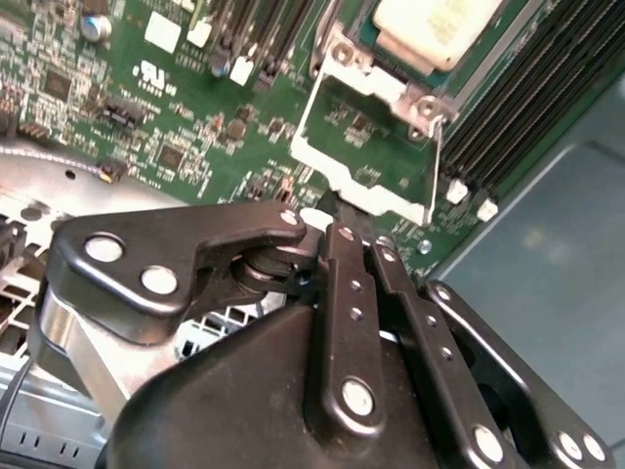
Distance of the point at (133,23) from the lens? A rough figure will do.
Roughly 16 cm.

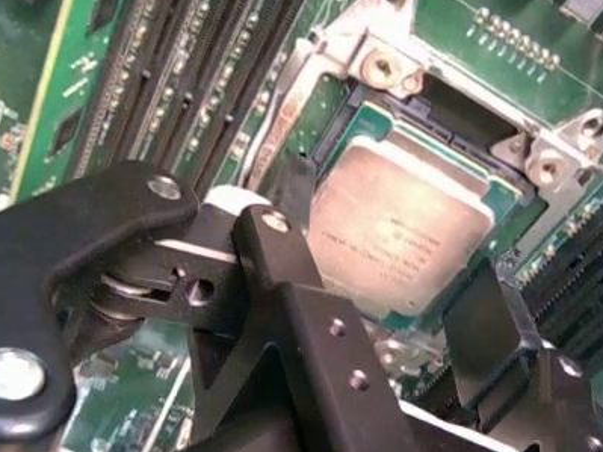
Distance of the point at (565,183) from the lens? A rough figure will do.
Roughly 14 cm.

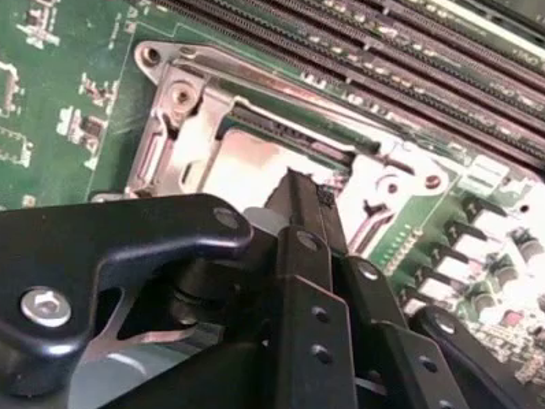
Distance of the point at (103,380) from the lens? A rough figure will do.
Roughly 20 cm.

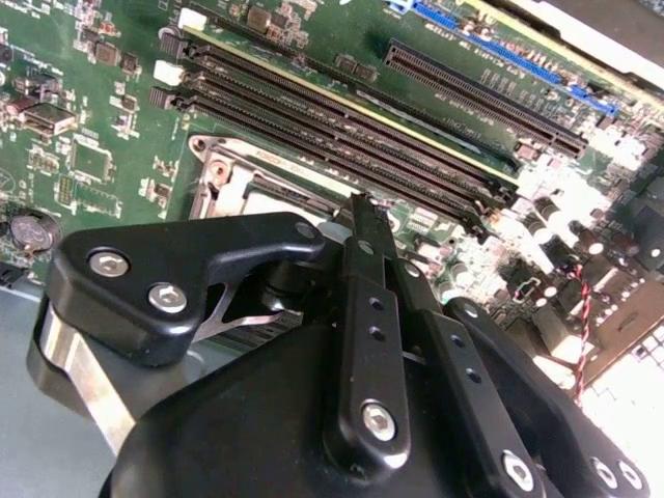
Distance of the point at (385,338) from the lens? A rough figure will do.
Roughly 8 cm.

